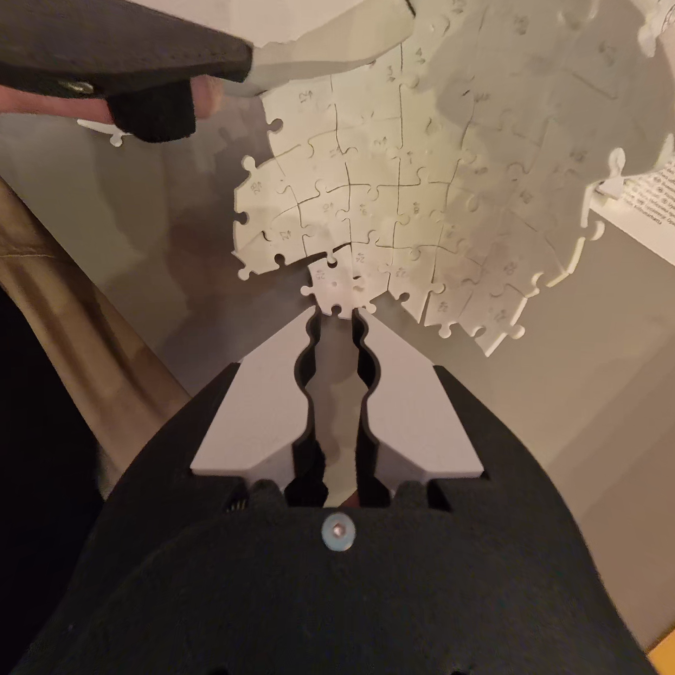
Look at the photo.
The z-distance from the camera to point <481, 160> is 11.4 cm.
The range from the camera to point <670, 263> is 15.0 cm.
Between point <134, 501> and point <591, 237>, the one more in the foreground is point <134, 501>.
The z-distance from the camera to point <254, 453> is 6.7 cm.
